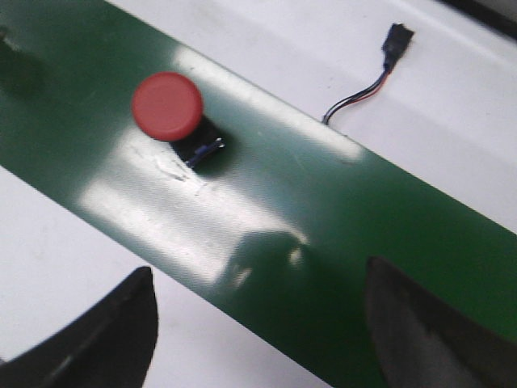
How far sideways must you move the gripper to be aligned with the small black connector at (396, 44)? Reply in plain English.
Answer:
The left/right displacement of the small black connector at (396, 44) relative to the tool tip is 11.6 centimeters right.
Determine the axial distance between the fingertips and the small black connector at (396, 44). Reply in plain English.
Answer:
Depth-wise, along the approach, the small black connector at (396, 44) lies in front of the fingers by 26.9 centimeters.
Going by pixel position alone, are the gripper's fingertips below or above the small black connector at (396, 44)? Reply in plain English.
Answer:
In the frame, the gripper's fingertips are below the small black connector at (396, 44).
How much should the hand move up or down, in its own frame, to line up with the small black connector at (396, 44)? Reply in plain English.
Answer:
The up/down move of the end effector in its own frame that lines it up with the small black connector at (396, 44) is 6.3 centimeters up.
